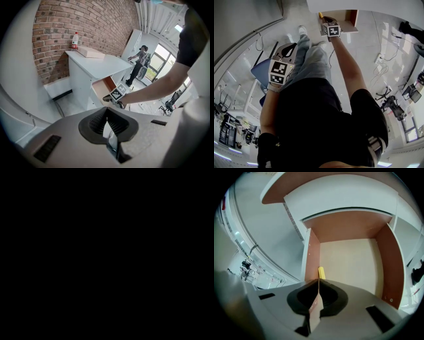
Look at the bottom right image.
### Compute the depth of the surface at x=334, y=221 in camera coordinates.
The surface at x=334, y=221 sits about 12.3 centimetres away.

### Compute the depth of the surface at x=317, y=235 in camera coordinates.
The surface at x=317, y=235 sits about 18.7 centimetres away.

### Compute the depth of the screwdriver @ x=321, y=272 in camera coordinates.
The screwdriver @ x=321, y=272 sits about 17.5 centimetres away.

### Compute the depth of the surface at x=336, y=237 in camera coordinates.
The surface at x=336, y=237 sits about 18.8 centimetres away.

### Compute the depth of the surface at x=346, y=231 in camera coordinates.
The surface at x=346, y=231 sits about 15.4 centimetres away.

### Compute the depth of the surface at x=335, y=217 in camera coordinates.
The surface at x=335, y=217 sits about 10.8 centimetres away.

